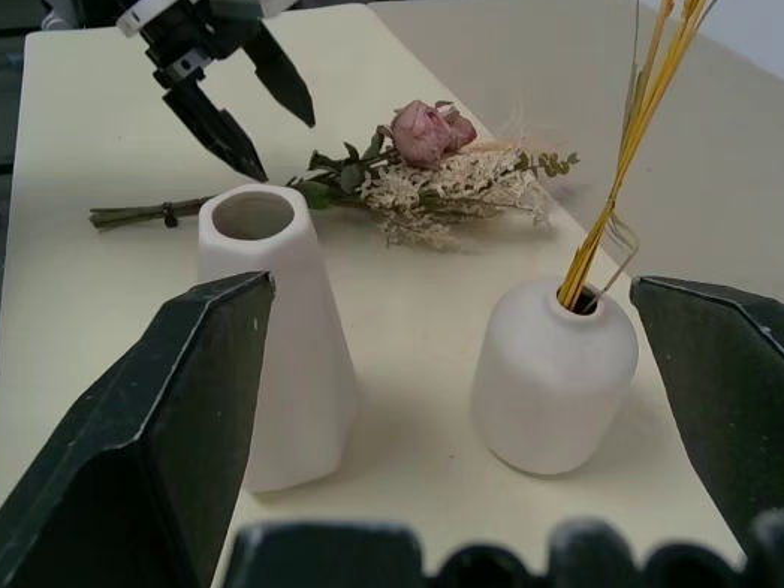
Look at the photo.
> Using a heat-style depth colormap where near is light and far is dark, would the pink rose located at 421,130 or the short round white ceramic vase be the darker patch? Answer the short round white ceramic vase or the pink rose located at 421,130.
the pink rose
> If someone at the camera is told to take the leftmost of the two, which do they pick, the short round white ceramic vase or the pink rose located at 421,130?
the pink rose
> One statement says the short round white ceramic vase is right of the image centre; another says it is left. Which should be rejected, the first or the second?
the second
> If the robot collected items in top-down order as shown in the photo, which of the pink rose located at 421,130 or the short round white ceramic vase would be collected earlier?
the pink rose
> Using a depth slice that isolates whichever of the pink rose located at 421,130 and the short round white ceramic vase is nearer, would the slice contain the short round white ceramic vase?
yes
